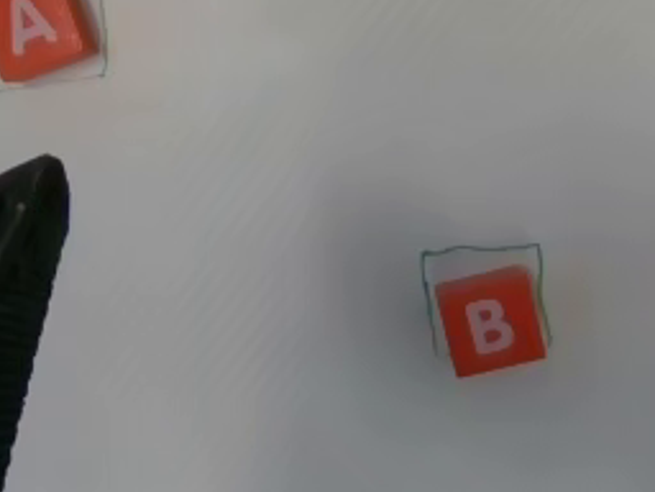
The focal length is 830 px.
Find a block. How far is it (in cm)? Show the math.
Position in the image: (484, 301)
Opposite edges: (480, 275), (503, 367)
Span in pixels = √((503 − 480)² + (367 − 275)²) = 95 px
True span ≈ 3.1 cm
Depth = focal length × true span / span in pixels = 830 × 3.1 / 95 = 27.1 cm
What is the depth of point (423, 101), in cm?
27.2
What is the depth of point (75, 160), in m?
0.283
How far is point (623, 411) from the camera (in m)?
0.281
